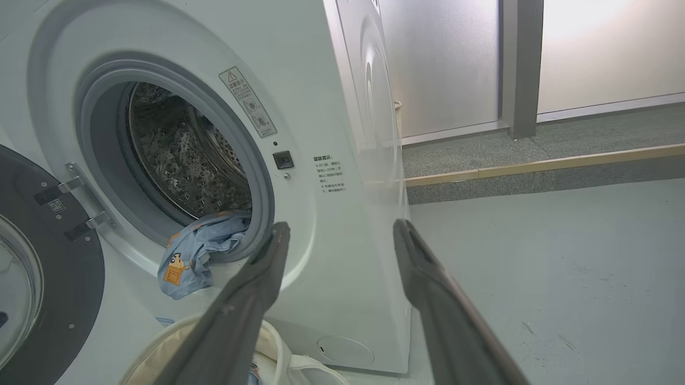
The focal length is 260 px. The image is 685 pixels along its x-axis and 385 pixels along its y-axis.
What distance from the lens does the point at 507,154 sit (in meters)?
1.005

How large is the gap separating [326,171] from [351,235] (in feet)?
0.317

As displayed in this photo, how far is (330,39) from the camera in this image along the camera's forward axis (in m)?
0.241

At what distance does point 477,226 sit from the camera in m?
0.870

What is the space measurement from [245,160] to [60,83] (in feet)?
1.005

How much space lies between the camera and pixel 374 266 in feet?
1.208

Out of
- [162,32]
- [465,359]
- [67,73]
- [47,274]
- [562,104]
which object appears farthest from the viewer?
[562,104]

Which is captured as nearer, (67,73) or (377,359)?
(67,73)

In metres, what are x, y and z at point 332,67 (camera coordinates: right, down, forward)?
(-0.007, -0.119, 0.253)

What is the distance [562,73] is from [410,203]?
84.3 cm

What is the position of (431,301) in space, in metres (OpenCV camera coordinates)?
(0.026, 0.031, 0.074)

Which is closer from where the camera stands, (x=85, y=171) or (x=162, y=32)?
(x=162, y=32)

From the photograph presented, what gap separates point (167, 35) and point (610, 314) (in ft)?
2.980

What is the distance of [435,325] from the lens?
6.9cm

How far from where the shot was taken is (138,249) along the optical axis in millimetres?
530

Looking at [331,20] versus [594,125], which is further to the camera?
[594,125]

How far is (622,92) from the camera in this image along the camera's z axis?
1042 mm

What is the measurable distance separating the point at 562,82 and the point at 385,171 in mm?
1153

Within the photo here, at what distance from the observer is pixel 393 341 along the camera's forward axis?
1.480ft

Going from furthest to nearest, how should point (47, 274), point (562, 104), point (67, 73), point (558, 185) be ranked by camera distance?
point (562, 104)
point (558, 185)
point (47, 274)
point (67, 73)

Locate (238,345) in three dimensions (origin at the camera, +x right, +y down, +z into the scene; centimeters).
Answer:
(-2.5, 3.9, 6.5)

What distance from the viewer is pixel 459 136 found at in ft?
3.923

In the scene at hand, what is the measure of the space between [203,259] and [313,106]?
0.326 m
